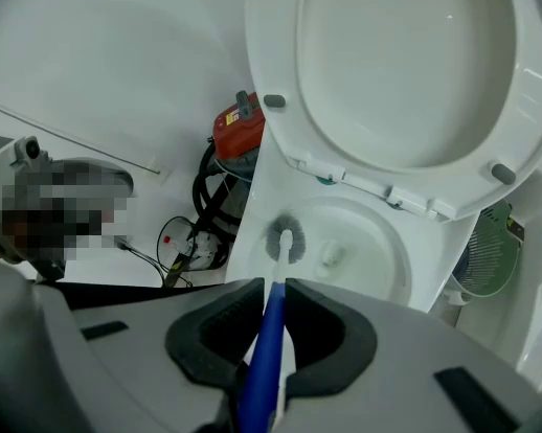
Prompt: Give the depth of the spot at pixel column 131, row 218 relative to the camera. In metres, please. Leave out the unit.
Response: 0.528

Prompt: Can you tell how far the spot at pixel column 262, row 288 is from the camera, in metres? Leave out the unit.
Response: 0.110

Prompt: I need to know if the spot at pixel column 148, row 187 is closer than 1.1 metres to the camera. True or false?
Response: True

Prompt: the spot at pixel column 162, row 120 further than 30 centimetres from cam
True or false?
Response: True

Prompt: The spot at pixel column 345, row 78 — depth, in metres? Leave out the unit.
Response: 0.141

